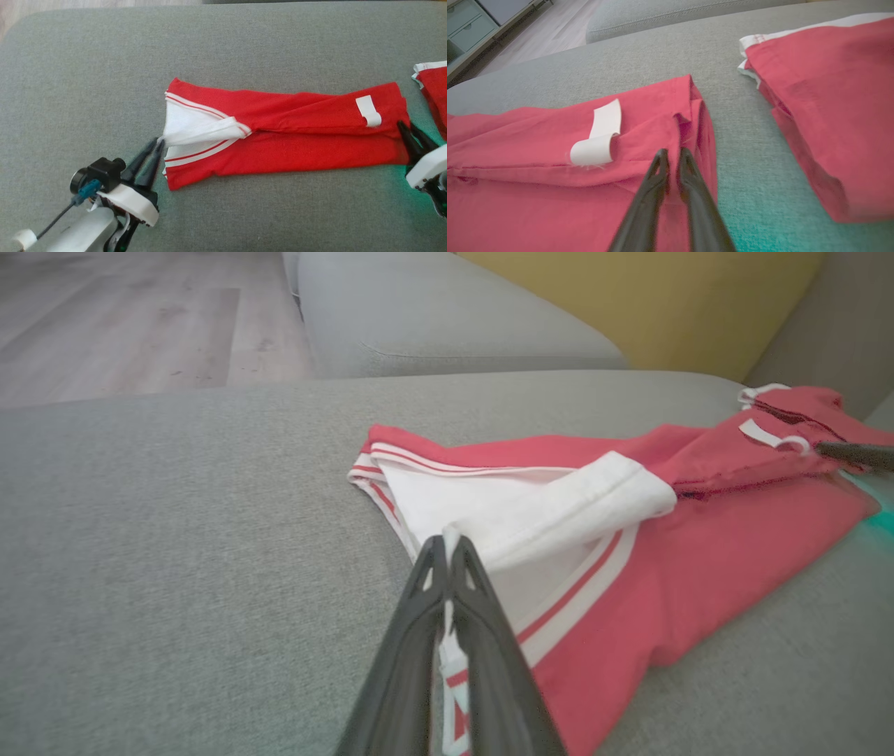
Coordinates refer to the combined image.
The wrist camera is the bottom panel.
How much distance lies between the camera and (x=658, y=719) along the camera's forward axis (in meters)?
0.14

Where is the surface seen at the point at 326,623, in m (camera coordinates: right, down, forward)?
(-0.051, 0.045, 0.145)

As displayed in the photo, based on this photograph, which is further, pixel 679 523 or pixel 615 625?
pixel 679 523

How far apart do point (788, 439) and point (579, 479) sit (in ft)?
0.83

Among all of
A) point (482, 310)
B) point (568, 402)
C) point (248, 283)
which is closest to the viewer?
point (568, 402)

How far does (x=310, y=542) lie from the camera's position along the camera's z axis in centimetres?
17.2

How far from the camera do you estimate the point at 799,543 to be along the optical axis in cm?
21.3

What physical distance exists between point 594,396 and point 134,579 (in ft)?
1.28

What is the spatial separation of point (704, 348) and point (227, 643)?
0.87 metres

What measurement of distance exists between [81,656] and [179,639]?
3.5cm

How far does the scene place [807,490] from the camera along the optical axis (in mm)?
258

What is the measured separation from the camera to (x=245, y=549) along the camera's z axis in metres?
0.16

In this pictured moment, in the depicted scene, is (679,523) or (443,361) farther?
(443,361)

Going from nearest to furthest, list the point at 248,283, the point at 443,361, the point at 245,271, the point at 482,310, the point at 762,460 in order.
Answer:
the point at 762,460 → the point at 443,361 → the point at 482,310 → the point at 248,283 → the point at 245,271

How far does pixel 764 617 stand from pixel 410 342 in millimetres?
515

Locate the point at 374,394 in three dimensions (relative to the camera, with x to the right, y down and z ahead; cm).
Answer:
(-6.4, -11.0, 30.0)

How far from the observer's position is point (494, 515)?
0.15 meters

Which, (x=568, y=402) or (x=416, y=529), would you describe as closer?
(x=416, y=529)

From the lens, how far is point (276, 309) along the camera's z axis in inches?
61.44

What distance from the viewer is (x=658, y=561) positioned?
6.97 inches

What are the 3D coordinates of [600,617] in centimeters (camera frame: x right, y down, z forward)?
(6.9, 4.4, 15.2)

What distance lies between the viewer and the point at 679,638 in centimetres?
15.2

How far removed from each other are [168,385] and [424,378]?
103.3 cm
